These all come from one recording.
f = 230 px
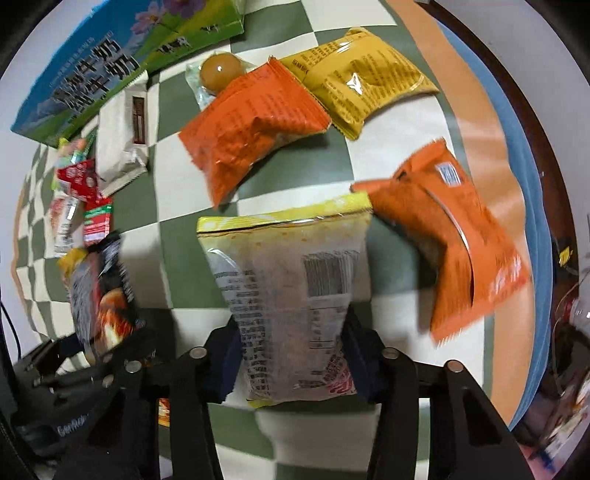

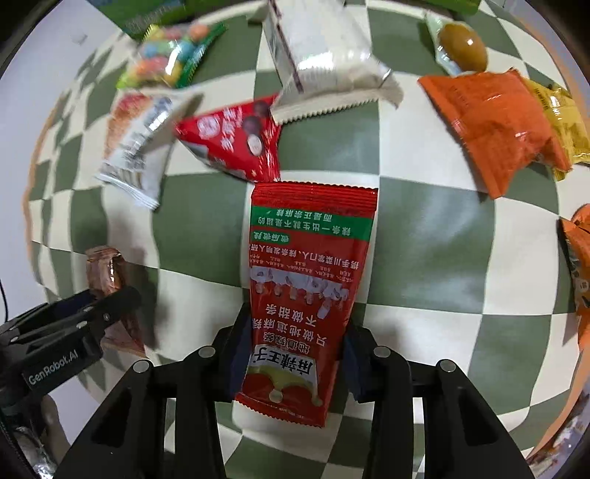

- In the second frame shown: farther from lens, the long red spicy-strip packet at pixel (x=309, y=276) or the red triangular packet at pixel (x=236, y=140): The red triangular packet.
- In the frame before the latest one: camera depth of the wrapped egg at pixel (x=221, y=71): 11.4 cm.
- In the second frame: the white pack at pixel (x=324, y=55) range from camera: 10.0 cm.
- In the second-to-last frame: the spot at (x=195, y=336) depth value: 13.7 cm.
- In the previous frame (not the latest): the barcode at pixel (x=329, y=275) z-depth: 8.8 cm.
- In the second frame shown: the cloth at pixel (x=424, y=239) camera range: 10.7 cm.
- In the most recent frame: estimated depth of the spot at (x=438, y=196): 10.4 cm.
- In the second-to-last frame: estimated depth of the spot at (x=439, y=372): 6.1 cm.
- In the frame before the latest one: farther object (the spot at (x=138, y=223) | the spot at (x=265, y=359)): The spot at (x=138, y=223).
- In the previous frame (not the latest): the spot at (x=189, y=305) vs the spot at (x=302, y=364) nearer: The spot at (x=302, y=364).
